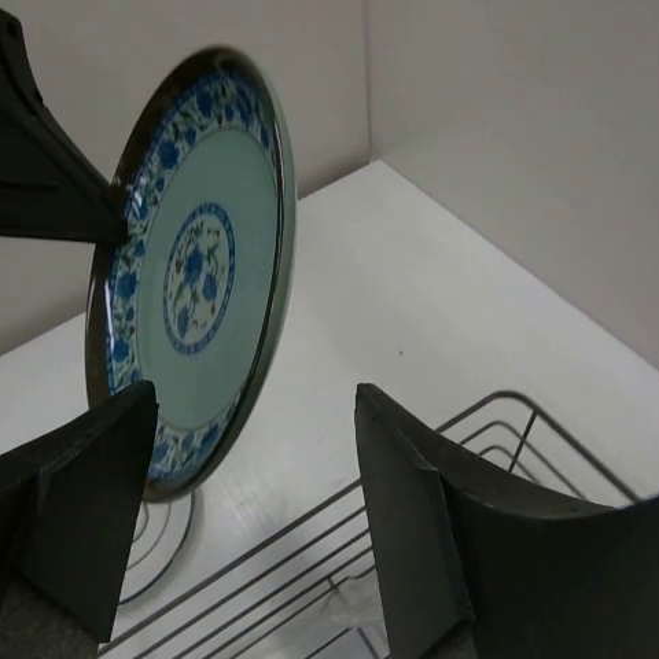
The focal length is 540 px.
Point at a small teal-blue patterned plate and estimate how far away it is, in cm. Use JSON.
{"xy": [187, 301], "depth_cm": 19.1}
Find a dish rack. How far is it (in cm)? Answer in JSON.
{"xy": [299, 596], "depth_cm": 44.3}
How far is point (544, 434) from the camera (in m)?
0.492
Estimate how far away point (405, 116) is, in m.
0.667
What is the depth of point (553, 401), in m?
0.509
